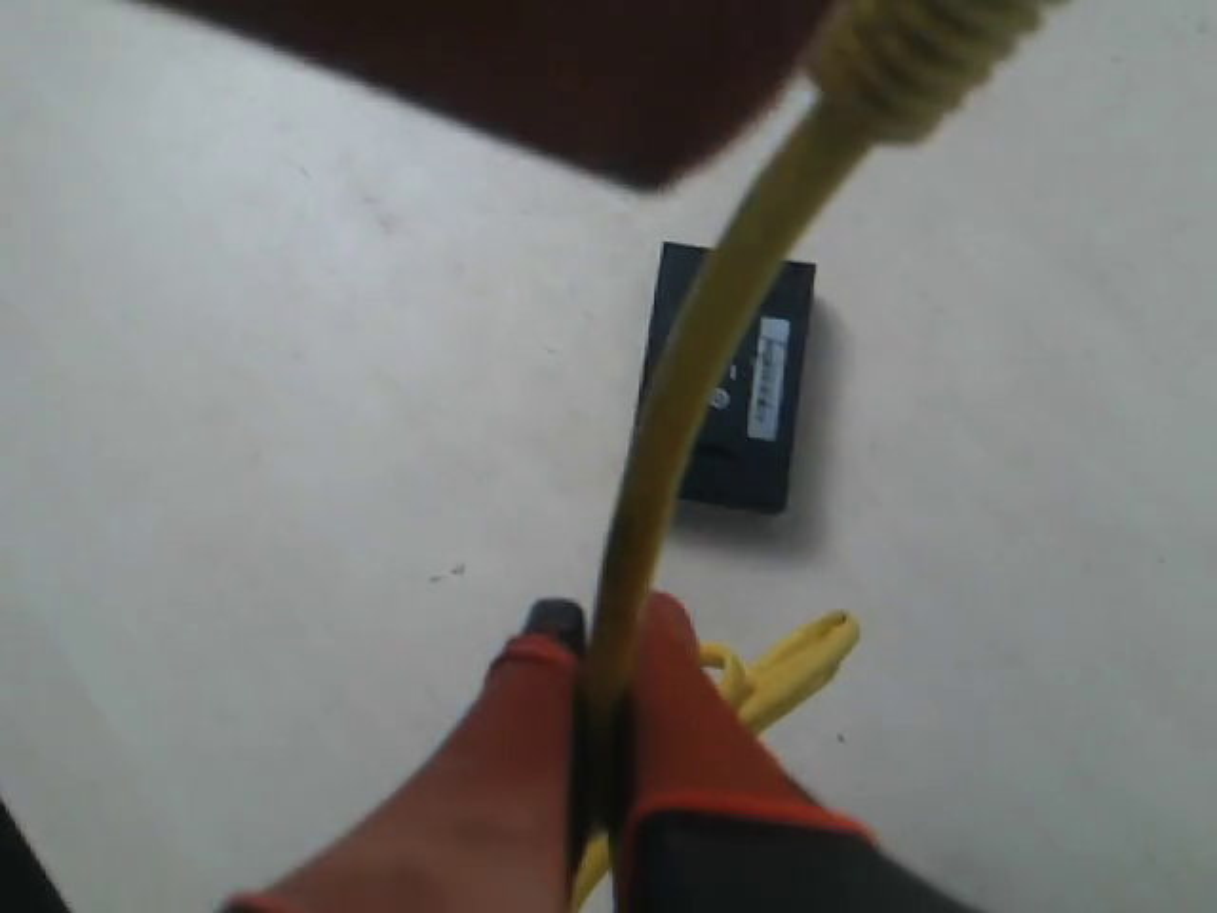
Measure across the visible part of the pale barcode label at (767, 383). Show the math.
Real size ≈ 4.0 cm
Endpoints: (761, 438), (775, 319)
Size in pixels = √((775 − 761)² + (438 − 319)²) = 120 px
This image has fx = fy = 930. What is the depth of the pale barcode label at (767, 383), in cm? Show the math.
Distance from the camera = focal length × real size ÷ size in pixels = 930 × 4.0 ÷ 120 = 31.0 cm
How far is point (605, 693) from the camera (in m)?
0.098
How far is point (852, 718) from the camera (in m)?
0.310
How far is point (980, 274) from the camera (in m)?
0.331
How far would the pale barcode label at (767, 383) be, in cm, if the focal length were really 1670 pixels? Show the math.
Distance from the camera = focal length × real size ÷ size in pixels = 1670 × 4.0 ÷ 120 = 55.7 cm
